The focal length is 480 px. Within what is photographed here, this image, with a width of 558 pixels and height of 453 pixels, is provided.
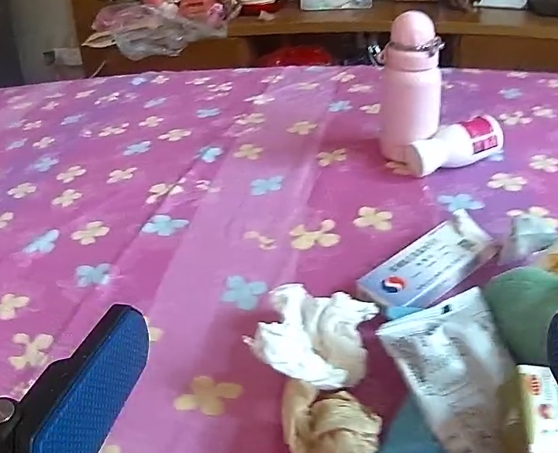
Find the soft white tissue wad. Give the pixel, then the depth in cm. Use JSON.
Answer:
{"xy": [312, 335], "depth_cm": 30.0}

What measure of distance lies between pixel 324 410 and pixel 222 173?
1.177ft

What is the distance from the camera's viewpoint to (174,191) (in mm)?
530

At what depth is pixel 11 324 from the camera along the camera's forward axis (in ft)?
1.225

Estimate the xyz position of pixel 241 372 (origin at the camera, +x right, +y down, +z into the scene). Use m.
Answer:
(-0.028, 0.101, 0.321)

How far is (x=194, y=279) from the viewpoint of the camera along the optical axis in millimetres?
406

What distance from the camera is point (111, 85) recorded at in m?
0.900

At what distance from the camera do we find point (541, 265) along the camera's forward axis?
31.4cm

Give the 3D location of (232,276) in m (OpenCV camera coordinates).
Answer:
(-0.040, 0.043, 0.406)

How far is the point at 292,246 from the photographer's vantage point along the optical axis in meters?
0.431

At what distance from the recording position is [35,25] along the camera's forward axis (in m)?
1.928

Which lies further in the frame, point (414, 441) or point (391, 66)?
point (391, 66)

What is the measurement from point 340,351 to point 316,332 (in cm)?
2.1

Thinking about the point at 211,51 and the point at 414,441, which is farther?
the point at 211,51

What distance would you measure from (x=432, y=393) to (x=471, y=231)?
187 millimetres

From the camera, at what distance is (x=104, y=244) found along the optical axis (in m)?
0.461

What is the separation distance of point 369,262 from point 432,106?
0.208 metres

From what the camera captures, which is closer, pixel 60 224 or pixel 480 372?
pixel 480 372
